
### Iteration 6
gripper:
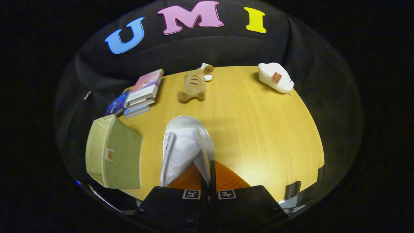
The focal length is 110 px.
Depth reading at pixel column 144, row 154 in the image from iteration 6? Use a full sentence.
The z-distance from the camera to pixel column 144, row 154 in the image from iteration 6 is 0.328 m.

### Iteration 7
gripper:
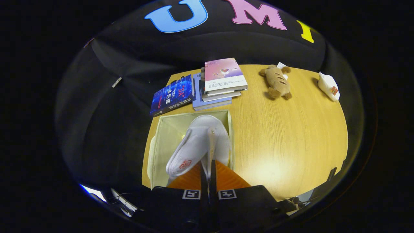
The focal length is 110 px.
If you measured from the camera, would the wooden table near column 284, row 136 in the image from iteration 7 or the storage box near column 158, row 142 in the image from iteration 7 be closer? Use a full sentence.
Measured from the camera, the closer of the wooden table near column 284, row 136 in the image from iteration 7 and the storage box near column 158, row 142 in the image from iteration 7 is the storage box.

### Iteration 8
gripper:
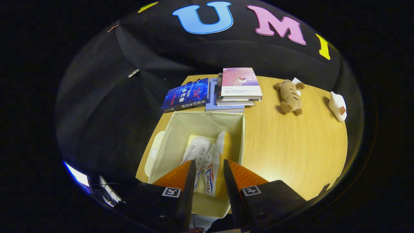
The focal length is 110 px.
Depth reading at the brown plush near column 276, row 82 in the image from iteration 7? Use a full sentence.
The camera is separated from the brown plush near column 276, row 82 in the image from iteration 7 by 0.360 m.
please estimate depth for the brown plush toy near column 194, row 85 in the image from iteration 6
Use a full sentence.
The range from the camera to the brown plush toy near column 194, row 85 in the image from iteration 6 is 0.403 m.
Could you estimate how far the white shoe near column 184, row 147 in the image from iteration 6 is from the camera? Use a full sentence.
The camera sees the white shoe near column 184, row 147 in the image from iteration 6 at a depth of 0.155 m.
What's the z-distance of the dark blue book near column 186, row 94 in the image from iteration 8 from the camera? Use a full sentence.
The estimated depth of the dark blue book near column 186, row 94 in the image from iteration 8 from the camera is 0.498 m.
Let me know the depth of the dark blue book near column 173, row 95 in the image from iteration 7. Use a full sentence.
The dark blue book near column 173, row 95 in the image from iteration 7 sits 0.472 m from the camera.
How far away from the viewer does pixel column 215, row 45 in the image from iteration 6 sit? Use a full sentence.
The distance between the lens and pixel column 215, row 45 in the image from iteration 6 is 0.486 m.
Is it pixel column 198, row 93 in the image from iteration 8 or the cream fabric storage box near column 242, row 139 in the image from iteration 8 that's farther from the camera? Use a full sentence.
Of pixel column 198, row 93 in the image from iteration 8 and the cream fabric storage box near column 242, row 139 in the image from iteration 8, the camera is farther from pixel column 198, row 93 in the image from iteration 8.
